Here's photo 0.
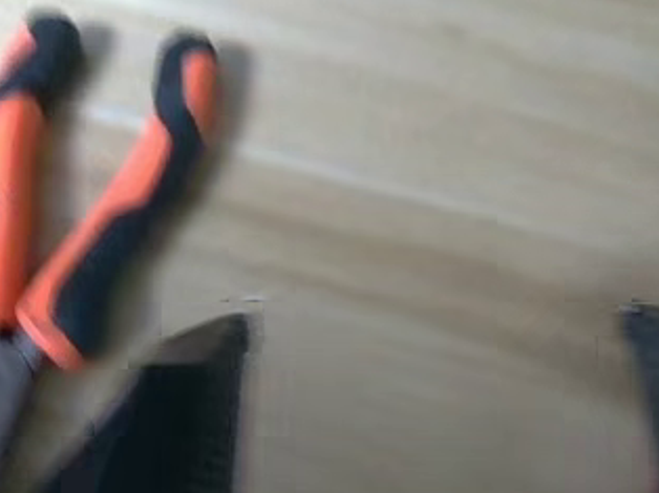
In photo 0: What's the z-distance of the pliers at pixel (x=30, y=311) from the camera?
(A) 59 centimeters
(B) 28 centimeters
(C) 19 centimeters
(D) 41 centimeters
(C)
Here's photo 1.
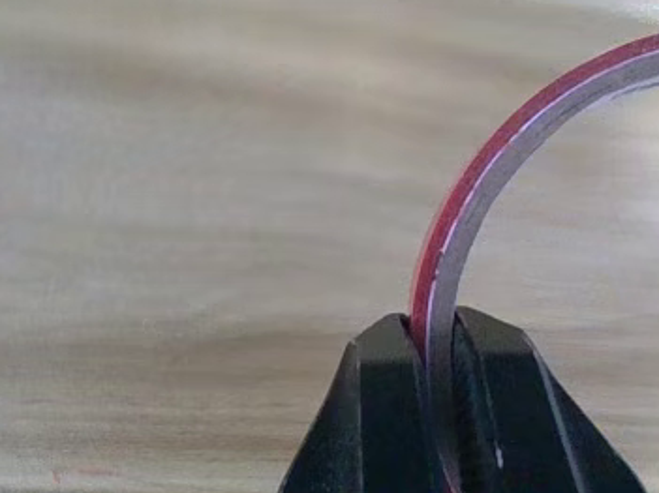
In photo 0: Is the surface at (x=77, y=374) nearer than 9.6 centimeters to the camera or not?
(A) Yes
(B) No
(B)
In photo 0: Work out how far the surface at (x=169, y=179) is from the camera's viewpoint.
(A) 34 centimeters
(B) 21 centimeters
(B)
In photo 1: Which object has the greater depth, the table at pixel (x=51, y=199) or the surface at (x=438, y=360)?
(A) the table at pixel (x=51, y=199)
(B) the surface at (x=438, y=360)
(A)
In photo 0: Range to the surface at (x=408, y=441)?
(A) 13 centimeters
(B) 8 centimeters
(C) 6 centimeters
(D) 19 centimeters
(D)
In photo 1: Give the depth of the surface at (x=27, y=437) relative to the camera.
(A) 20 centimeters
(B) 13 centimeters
(B)
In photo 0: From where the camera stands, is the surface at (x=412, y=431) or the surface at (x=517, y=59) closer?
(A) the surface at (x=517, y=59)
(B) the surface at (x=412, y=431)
(B)
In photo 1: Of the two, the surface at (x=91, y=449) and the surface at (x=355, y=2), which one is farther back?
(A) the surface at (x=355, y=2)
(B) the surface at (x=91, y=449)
(A)
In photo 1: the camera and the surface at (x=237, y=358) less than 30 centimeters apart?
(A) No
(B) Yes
(B)
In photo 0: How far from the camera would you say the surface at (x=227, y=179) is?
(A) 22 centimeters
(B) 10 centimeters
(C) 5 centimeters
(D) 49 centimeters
(A)
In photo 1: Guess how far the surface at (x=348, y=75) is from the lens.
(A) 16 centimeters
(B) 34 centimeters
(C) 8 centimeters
(A)
